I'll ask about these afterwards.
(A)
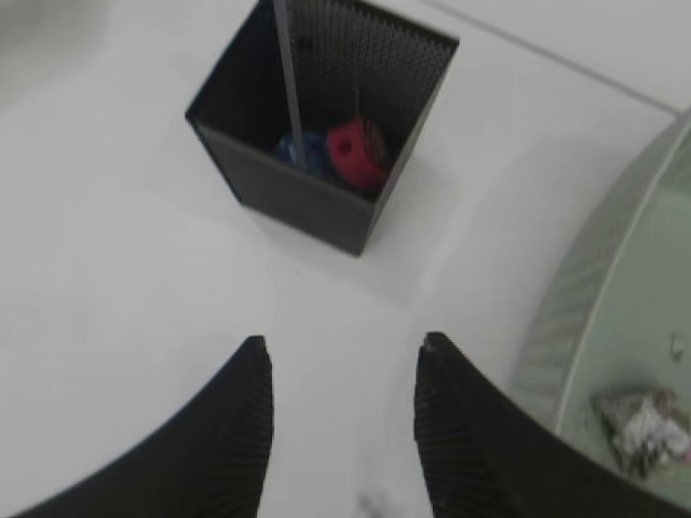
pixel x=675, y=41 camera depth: 29 cm
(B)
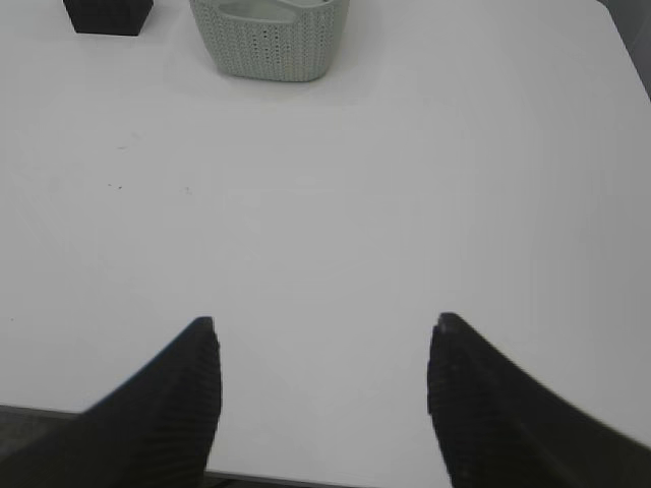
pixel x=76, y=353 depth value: 34 cm
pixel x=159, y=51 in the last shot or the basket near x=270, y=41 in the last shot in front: The basket near x=270, y=41 in the last shot
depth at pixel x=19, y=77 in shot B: 52 cm
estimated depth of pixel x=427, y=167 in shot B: 46 cm
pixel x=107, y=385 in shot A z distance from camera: 25 cm
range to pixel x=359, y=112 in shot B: 50 cm
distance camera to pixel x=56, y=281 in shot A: 26 cm
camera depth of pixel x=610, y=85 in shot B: 53 cm
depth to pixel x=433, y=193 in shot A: 27 cm
